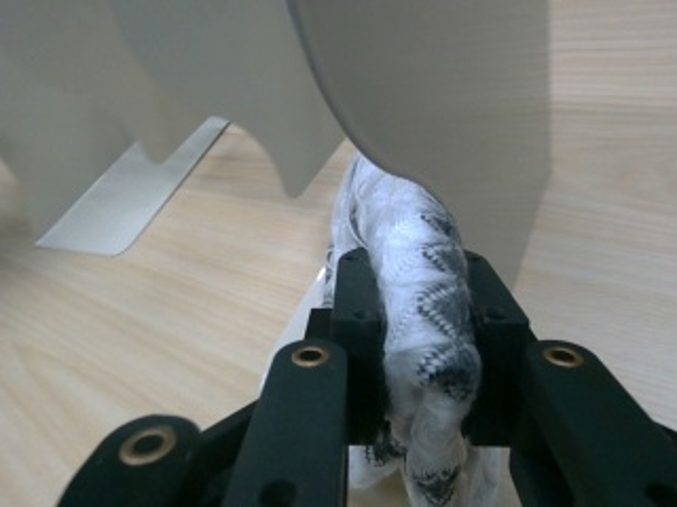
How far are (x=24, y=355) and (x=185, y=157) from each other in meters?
0.158

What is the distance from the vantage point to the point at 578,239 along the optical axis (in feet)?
0.586

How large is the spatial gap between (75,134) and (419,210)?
1.008ft

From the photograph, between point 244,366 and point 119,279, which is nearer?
point 244,366

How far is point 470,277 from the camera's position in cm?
8.8

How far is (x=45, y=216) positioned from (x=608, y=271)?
34.1 centimetres

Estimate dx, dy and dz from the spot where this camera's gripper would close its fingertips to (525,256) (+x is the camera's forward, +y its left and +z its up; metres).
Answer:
(0.070, -0.060, 0.005)

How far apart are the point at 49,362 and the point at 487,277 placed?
0.758 feet

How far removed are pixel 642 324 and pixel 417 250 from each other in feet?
0.371

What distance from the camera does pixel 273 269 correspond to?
22.6 centimetres

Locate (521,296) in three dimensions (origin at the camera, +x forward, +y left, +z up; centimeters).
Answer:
(17.0, -7.0, -1.6)

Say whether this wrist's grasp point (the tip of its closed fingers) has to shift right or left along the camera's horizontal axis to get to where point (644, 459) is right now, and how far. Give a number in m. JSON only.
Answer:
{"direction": "right", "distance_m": 0.018}

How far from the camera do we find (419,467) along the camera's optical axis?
0.079 m

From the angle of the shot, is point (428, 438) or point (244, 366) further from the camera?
point (244, 366)

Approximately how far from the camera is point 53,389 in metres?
0.222

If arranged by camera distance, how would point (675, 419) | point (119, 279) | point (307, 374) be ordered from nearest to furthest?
point (307, 374), point (675, 419), point (119, 279)

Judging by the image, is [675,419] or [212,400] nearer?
[675,419]

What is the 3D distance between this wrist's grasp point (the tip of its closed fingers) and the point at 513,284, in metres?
0.082

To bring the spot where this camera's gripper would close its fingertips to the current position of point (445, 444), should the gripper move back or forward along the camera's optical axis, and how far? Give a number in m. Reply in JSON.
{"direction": "back", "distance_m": 0.036}

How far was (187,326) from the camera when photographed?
0.722ft

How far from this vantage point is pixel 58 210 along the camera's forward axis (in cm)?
33.1

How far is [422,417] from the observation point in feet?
0.237

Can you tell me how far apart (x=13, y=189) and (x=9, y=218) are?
4.8cm

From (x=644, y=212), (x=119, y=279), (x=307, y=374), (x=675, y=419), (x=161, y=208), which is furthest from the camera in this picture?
(x=161, y=208)

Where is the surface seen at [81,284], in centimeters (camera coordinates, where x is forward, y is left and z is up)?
(27.1, 14.6, -1.7)

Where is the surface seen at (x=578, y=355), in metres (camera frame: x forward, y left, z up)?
(0.068, -0.037, -0.016)

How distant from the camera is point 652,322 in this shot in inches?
5.79
